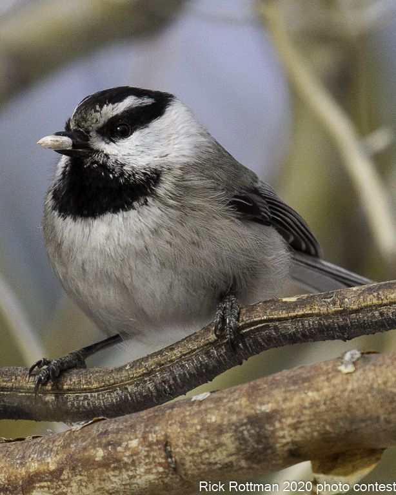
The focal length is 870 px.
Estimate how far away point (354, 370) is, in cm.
16.7
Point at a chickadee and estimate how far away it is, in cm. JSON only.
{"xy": [164, 225], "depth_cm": 22.1}
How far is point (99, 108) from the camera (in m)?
0.230
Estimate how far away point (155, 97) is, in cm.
24.4
